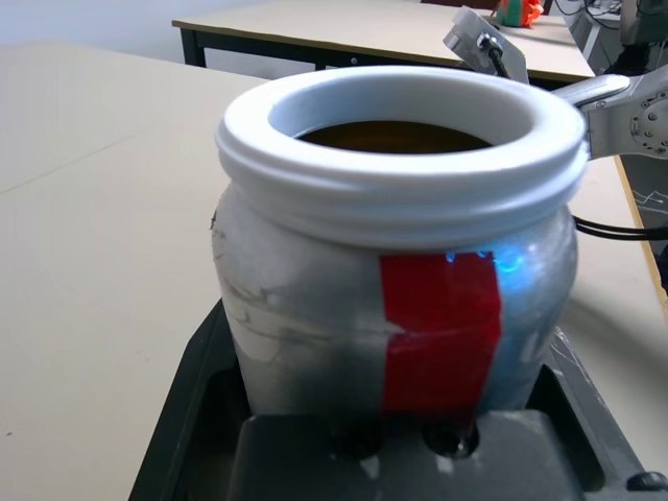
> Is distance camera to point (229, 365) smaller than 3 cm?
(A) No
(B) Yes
A
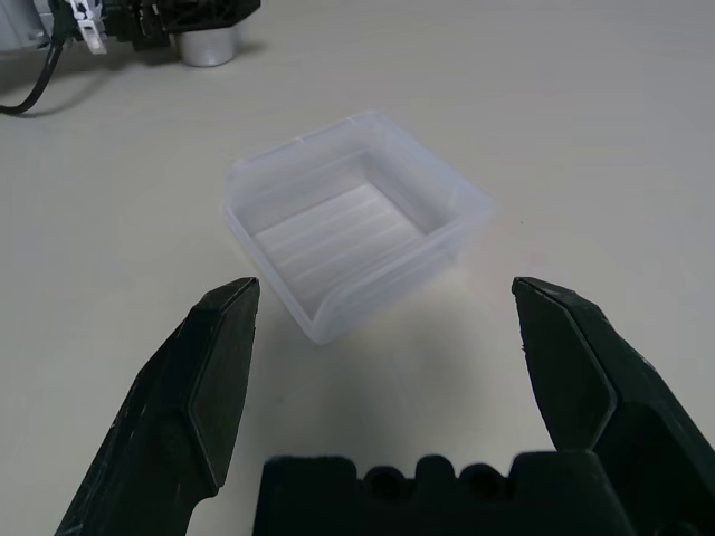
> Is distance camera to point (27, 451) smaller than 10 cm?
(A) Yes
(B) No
B
